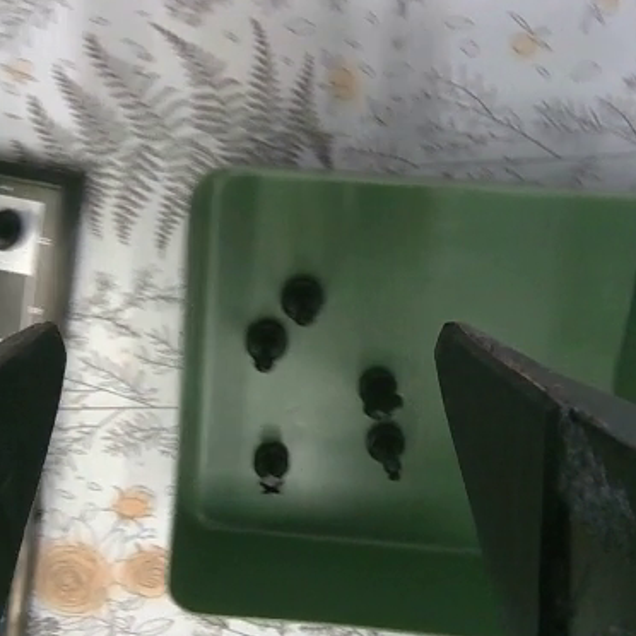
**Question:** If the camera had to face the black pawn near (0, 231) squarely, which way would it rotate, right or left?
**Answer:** left

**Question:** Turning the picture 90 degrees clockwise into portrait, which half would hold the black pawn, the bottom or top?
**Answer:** top

